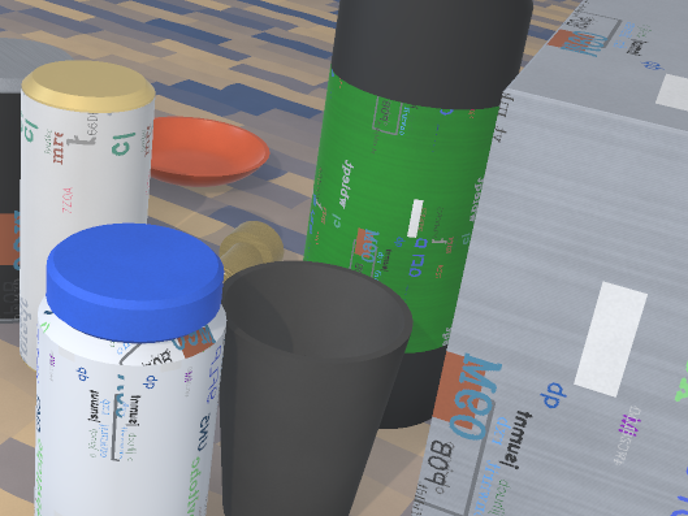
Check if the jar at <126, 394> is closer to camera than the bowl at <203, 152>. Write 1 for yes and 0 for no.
1
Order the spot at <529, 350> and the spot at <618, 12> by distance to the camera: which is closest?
The spot at <529, 350>
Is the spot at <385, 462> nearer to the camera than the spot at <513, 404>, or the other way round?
The spot at <513, 404>
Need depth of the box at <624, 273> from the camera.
21.3cm
